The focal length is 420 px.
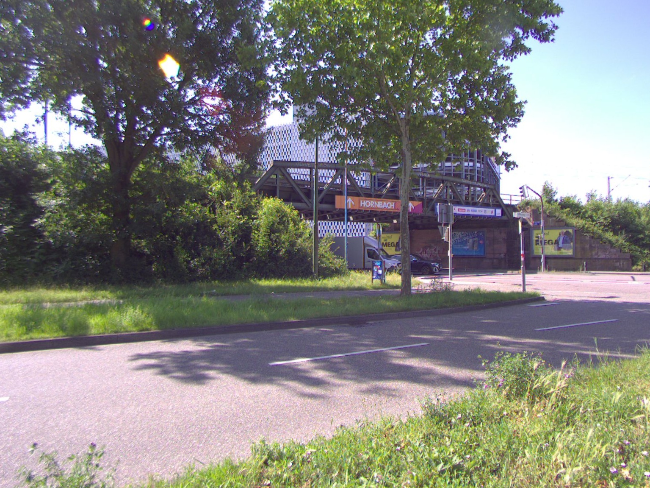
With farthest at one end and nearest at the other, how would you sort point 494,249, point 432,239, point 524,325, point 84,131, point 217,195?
point 432,239 > point 494,249 > point 217,195 > point 84,131 > point 524,325

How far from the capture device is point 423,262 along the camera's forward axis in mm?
33004

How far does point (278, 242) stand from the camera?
2253 cm

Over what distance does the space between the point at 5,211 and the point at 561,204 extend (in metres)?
47.2

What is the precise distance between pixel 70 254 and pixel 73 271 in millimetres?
1068

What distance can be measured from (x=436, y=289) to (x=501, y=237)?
33139mm

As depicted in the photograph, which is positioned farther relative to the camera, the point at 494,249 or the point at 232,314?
the point at 494,249

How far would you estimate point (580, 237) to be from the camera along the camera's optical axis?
4036 centimetres

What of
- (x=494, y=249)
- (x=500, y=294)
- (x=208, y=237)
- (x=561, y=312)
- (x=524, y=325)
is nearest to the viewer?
(x=524, y=325)

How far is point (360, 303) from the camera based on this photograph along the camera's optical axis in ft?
37.0

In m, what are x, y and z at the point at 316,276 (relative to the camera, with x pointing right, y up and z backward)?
(-0.43, -1.61, -21.46)

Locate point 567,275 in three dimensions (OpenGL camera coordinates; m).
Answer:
(16.21, -2.02, -27.52)

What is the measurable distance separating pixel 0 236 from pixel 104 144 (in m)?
5.67

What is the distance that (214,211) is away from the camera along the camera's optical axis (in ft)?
79.0

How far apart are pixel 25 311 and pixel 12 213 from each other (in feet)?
46.6

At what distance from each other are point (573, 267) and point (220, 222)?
28.6 m

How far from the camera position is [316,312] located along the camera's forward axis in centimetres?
1011

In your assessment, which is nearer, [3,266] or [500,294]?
[500,294]

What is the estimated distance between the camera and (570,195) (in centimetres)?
4731

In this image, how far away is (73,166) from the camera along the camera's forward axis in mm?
17521

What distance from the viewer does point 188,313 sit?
29.5 feet

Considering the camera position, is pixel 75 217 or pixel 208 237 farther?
pixel 208 237

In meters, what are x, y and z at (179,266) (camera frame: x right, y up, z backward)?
(-6.93, -1.05, -20.01)
